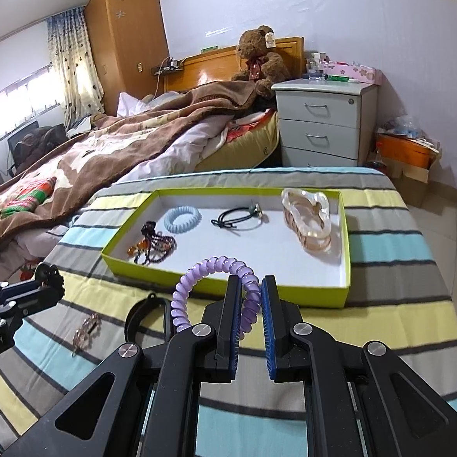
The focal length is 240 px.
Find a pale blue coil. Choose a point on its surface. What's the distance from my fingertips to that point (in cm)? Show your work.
Where the fingertips would meet: at (250, 289), depth ≈ 12.9 cm
Pale blue coil: at (183, 218), depth ≈ 33.8 cm
Forward = object depth − fingertip depth = 33.8 − 12.9 = 20.9 cm
Right of the fingertips ≈ -9.6 cm
Down from the fingertips ≈ -4.4 cm
Straight-line distance = √(forward² + right² + down²) = √(20.9² + (-9.6)² + (-4.4)²) = 23.4 cm
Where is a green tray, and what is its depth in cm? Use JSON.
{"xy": [300, 293], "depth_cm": 19.3}
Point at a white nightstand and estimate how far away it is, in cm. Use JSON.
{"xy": [323, 121], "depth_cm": 90.6}
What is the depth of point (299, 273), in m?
0.24
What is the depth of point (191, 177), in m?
0.45
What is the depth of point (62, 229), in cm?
49.6
